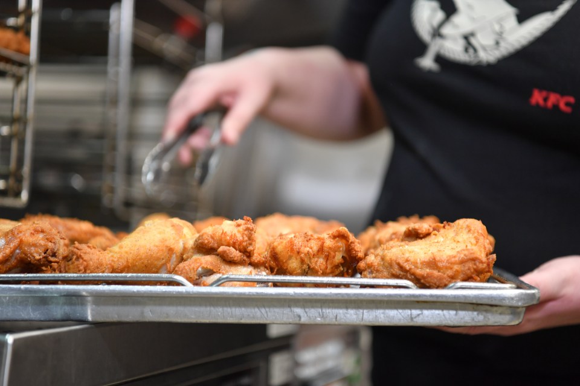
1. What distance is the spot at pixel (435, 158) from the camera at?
~91 centimeters
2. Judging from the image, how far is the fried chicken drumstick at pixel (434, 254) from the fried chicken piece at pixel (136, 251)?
~23 centimeters
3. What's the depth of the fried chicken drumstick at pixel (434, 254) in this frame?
~64 centimeters
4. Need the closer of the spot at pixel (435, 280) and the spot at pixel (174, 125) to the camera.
the spot at pixel (435, 280)
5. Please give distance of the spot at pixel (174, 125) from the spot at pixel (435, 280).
~42 centimeters
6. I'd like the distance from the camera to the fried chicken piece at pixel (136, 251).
~67 centimeters
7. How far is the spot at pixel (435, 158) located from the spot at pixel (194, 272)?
~36 centimeters
